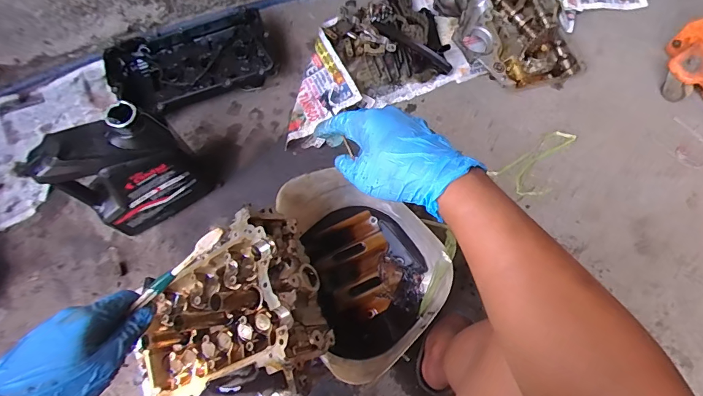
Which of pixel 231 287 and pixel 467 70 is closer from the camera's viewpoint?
pixel 231 287

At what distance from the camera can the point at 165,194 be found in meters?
0.785

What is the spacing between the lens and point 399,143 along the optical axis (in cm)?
32.7

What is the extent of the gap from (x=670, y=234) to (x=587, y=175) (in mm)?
196

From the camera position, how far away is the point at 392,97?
0.959 metres

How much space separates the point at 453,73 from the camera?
3.204 ft

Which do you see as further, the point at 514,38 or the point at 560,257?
the point at 514,38

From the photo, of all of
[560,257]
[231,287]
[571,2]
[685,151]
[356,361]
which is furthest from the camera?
[571,2]

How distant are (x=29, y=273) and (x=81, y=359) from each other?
0.674 meters

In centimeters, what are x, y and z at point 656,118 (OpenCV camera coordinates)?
(70.1, -18.2, 90.3)

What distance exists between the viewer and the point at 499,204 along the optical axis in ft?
0.963

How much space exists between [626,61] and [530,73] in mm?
266

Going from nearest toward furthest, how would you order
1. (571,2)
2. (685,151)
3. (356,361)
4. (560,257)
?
(560,257)
(356,361)
(685,151)
(571,2)

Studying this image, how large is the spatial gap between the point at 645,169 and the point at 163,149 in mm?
989

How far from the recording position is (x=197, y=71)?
947mm

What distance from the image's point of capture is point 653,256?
80.1 centimetres

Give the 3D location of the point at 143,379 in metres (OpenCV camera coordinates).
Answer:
(-0.379, 0.331, 0.729)

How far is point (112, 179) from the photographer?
2.227 ft

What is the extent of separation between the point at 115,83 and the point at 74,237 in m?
0.343

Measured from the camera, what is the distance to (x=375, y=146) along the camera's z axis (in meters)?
0.333

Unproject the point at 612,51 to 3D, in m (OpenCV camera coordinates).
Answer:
(0.649, -0.365, 0.980)

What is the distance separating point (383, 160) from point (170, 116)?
752 millimetres
